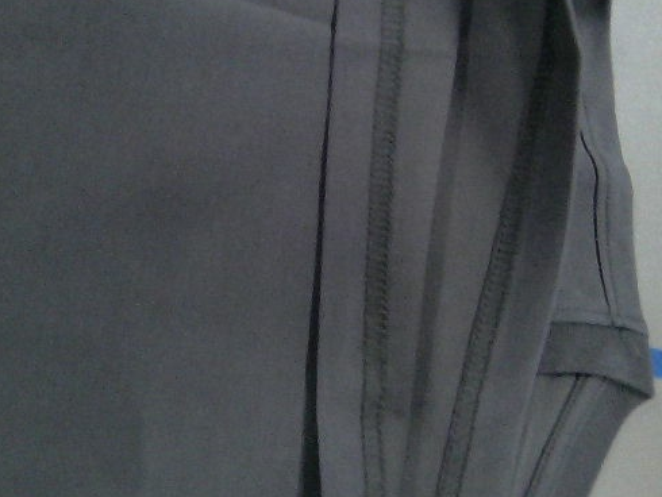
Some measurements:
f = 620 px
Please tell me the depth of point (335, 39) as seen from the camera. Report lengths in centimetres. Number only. 19.1
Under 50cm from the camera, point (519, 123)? yes
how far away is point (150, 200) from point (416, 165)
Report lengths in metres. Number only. 0.081
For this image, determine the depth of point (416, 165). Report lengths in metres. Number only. 0.195
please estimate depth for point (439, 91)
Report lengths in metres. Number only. 0.197
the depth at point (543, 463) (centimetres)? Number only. 20.1
